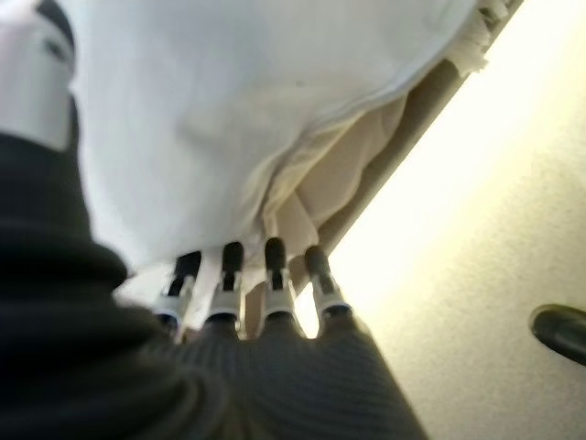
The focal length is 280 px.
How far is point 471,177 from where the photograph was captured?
426 millimetres

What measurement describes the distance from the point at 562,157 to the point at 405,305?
28.3 centimetres

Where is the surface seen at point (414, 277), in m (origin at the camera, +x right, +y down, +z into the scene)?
(0.217, 0.114, 0.443)

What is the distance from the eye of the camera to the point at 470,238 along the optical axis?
1.363 ft

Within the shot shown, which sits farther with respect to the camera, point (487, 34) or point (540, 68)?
point (540, 68)

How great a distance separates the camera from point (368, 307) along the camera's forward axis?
46.6 centimetres

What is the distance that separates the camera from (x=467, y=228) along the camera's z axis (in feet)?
1.376

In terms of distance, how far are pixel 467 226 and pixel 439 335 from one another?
16.1 centimetres

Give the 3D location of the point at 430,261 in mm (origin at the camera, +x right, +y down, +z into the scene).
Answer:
(238, 89, 435)

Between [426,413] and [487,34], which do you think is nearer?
[487,34]

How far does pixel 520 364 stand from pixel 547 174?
0.800 feet

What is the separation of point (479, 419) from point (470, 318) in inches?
4.85

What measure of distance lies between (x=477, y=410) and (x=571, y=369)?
119mm

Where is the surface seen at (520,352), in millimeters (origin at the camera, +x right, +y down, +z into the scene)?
(312, 188, 367)

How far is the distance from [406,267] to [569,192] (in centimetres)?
21.6

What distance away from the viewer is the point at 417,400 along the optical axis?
41.8 centimetres

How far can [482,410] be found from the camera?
1.239ft

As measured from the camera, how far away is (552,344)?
350 mm

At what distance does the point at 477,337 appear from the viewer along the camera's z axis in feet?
1.289

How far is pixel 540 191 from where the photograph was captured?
384 mm
